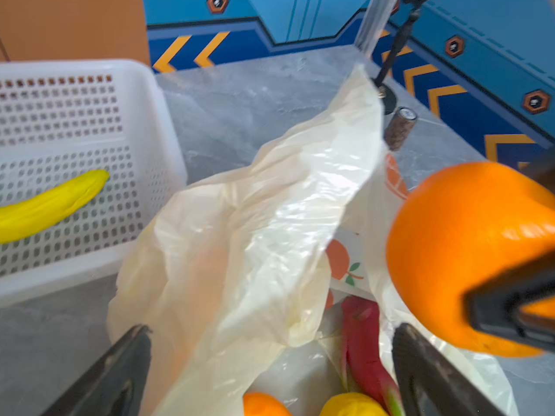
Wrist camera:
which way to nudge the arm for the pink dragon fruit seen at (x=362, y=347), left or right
right
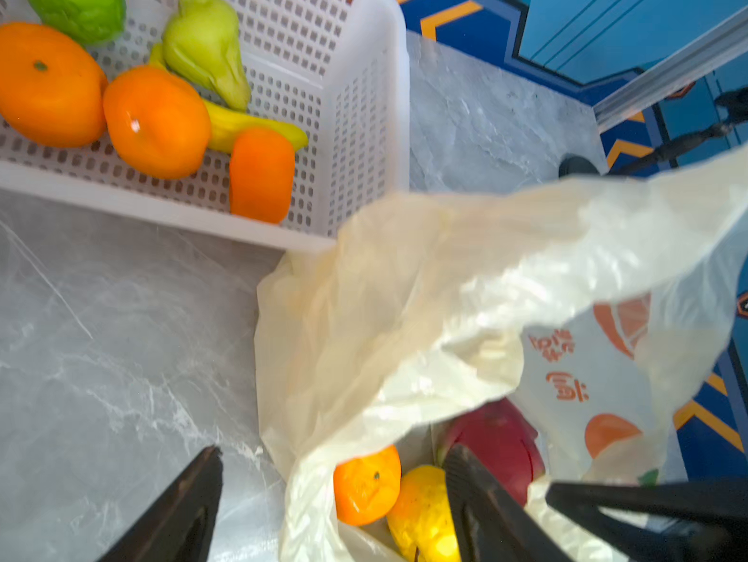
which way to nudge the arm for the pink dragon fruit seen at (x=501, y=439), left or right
right
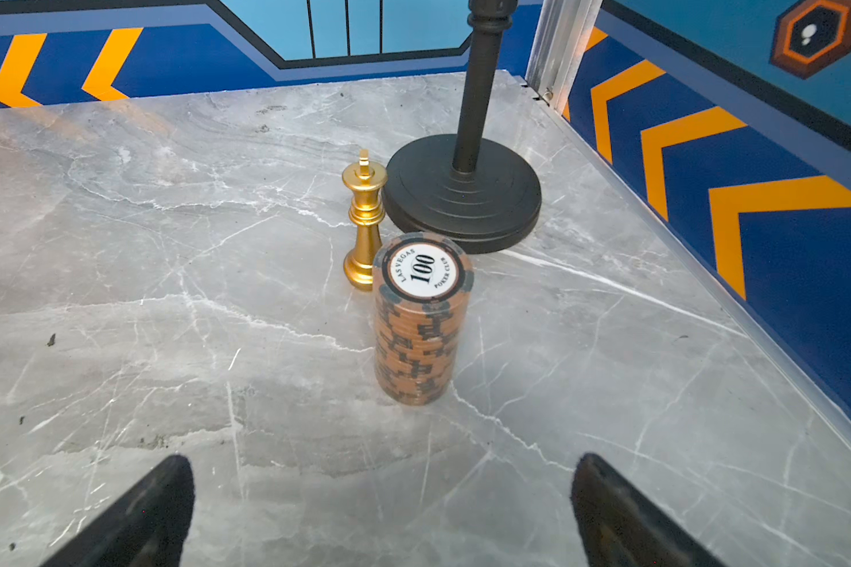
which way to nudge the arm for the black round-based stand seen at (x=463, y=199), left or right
right
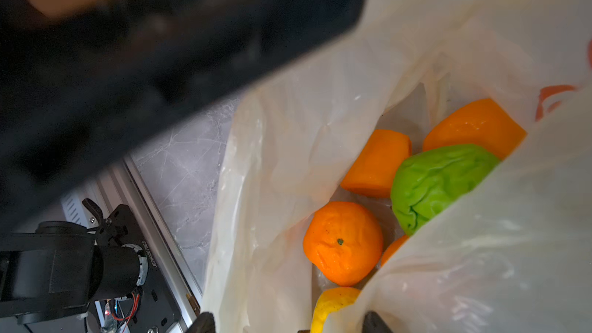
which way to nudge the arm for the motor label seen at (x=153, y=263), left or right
left
